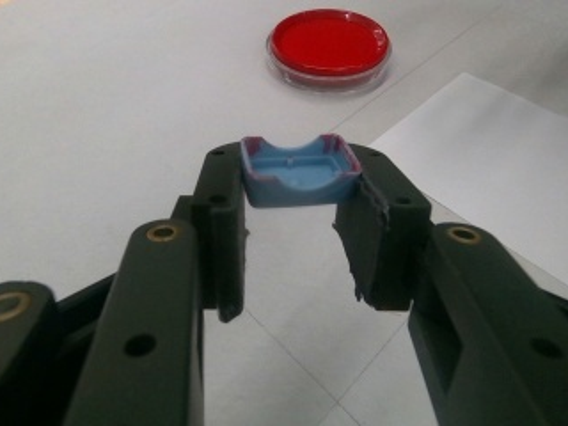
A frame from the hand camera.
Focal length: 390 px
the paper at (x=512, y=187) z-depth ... 19.6 cm
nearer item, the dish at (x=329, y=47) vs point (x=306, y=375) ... point (x=306, y=375)
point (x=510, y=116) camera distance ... 22.9 cm
